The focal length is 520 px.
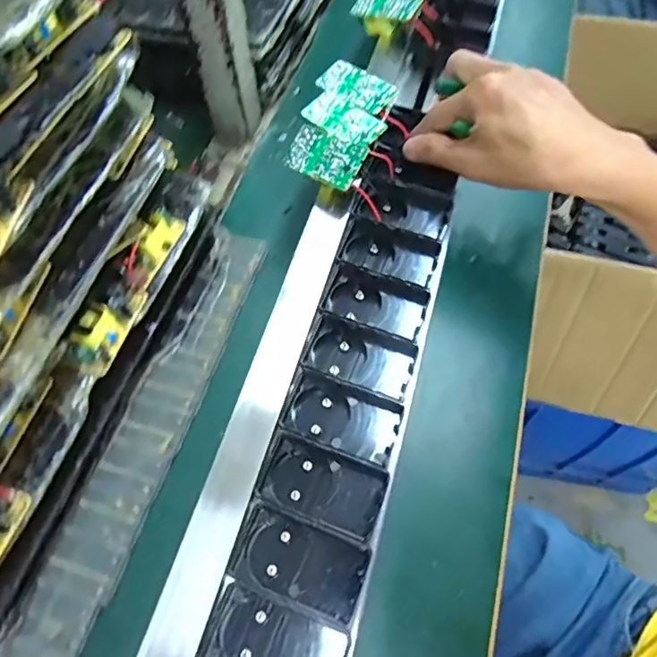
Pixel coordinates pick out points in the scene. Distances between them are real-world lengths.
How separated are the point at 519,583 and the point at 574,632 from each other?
5.6cm

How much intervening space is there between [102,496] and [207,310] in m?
0.160

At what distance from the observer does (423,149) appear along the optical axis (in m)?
0.405

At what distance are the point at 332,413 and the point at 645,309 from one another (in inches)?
13.69

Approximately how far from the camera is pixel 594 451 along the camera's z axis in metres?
0.989

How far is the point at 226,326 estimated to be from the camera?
428 millimetres

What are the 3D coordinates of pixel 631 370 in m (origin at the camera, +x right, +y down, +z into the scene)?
(0.323, 0.044, 0.556)

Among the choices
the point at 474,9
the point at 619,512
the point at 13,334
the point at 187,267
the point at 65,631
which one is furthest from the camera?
the point at 619,512

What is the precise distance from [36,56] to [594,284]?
476 millimetres

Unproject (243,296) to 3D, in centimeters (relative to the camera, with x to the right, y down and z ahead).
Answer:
(-7.2, -2.7, 44.0)

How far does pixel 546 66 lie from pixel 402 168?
0.428m

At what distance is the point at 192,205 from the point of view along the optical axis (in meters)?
0.408

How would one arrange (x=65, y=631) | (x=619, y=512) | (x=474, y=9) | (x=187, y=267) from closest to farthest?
(x=65, y=631) < (x=187, y=267) < (x=474, y=9) < (x=619, y=512)

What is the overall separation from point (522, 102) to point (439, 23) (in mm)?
220

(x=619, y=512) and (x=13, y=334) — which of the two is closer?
(x=13, y=334)

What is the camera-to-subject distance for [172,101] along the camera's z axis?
54.1 cm

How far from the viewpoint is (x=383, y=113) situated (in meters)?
0.429

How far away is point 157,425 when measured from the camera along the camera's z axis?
15.39 inches

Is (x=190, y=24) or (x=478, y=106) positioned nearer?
(x=478, y=106)

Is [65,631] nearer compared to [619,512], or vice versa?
[65,631]

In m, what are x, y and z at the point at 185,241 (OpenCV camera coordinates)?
(-0.109, -0.066, 0.396)

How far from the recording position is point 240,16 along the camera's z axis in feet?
1.484

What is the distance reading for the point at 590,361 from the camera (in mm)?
559
